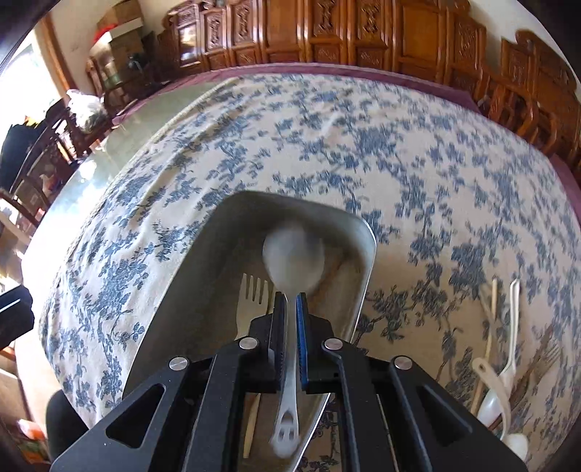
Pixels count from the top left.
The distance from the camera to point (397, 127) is 290 millimeters.
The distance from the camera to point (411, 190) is 223 millimeters.
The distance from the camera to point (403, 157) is 252 millimeters.
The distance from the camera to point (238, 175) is 264 millimeters.
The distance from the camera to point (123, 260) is 220 millimeters.
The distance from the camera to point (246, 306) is 175 millimeters.
